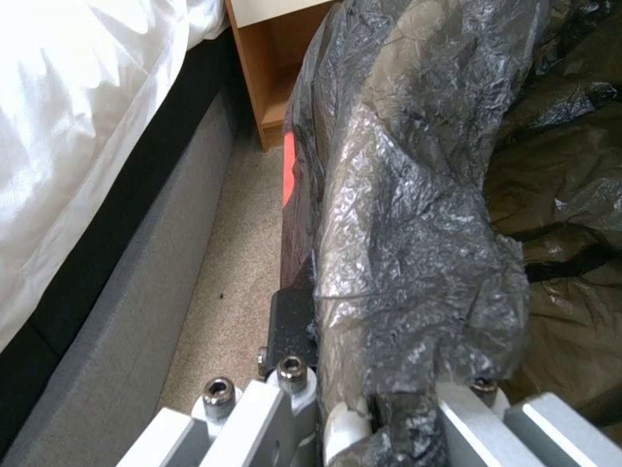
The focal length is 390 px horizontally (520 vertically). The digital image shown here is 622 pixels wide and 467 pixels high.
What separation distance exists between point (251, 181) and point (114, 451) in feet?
1.799

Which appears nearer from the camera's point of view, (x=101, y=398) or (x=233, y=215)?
(x=101, y=398)

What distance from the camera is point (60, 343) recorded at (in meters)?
0.482

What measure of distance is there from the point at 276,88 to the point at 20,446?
2.766 ft

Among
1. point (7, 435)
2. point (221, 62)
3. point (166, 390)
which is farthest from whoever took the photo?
point (221, 62)

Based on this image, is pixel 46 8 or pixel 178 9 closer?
pixel 46 8

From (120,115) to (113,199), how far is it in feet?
0.300

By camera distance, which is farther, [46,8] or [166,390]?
[166,390]

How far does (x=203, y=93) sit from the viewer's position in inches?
30.38

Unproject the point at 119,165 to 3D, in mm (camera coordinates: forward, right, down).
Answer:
(545, -280, -74)

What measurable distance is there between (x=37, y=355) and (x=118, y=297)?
119 mm

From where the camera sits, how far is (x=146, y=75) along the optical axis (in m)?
0.567

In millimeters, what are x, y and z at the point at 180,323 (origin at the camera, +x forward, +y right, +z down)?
(695, -244, 126)

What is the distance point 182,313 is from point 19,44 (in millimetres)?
405

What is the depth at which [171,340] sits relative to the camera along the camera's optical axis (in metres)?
0.668

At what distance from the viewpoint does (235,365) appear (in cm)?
64.7

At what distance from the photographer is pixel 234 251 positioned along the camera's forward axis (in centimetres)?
81.3

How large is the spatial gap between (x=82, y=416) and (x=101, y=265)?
0.156 m

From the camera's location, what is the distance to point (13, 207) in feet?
1.301

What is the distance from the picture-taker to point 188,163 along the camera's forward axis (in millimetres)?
719

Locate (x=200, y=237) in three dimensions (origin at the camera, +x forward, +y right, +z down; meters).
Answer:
(0.776, -0.230, 0.007)

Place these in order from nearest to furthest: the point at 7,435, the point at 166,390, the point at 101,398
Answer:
1. the point at 7,435
2. the point at 101,398
3. the point at 166,390

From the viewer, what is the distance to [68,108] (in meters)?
0.451
